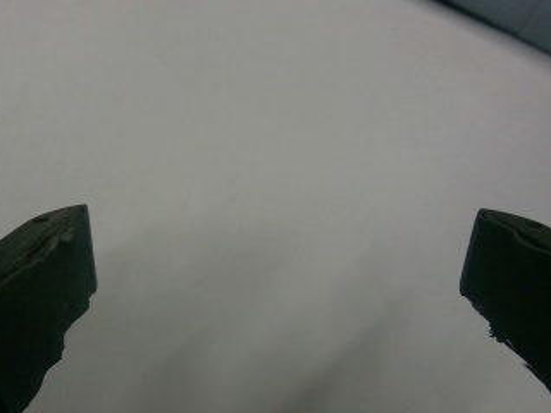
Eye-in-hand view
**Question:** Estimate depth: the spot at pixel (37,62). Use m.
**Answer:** 0.201 metres.

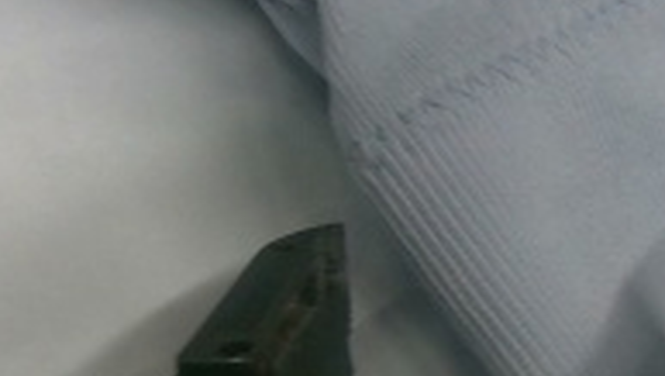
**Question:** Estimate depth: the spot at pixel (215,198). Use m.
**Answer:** 0.127 metres.

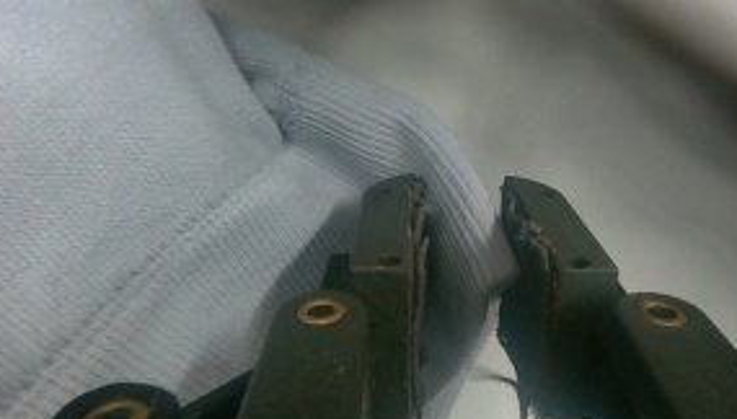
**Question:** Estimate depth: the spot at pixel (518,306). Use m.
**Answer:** 0.090 metres.

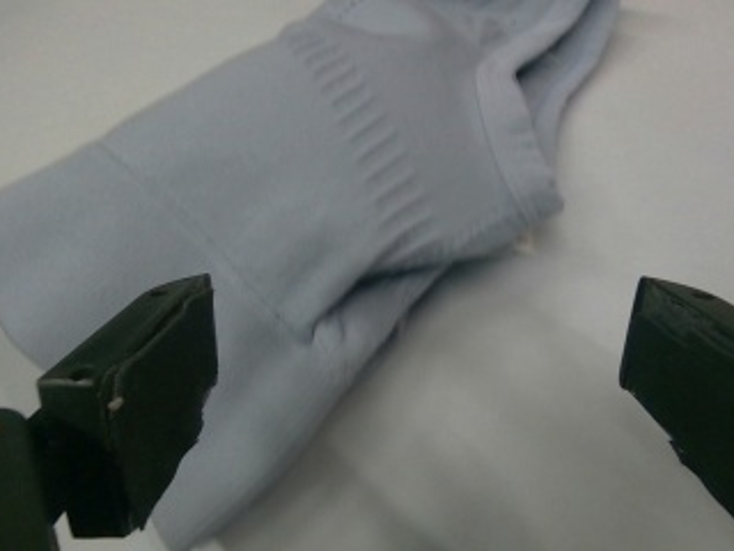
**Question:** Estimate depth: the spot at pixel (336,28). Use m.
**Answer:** 0.181 metres.

